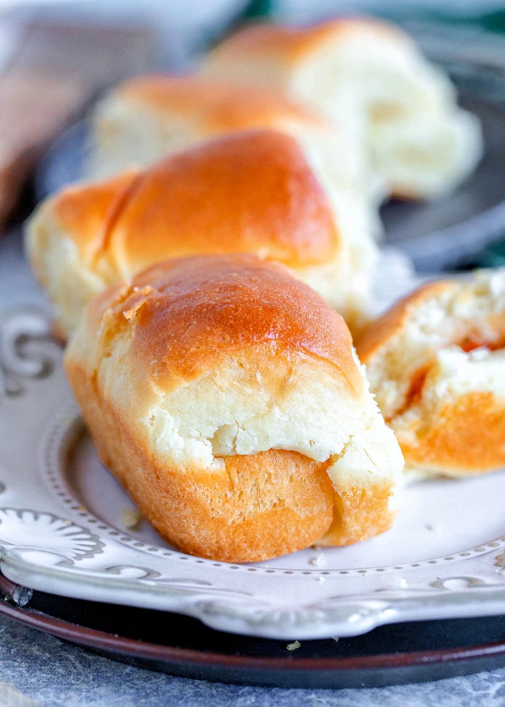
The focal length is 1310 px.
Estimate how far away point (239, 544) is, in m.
0.222
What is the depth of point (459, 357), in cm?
24.1
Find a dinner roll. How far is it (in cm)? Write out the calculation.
Pixel: (205, 220)
Endpoints: (27, 232), (360, 212)
Size in the image = sqrt((360 - 27)**2 + (232 - 212)**2) = 334 px
Physical size ~ 7.0 cm
Distance from the camera = focal length * physical size / size in the image = 1310 * 7.0 / 334 = 27.5 cm
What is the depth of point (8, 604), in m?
0.208
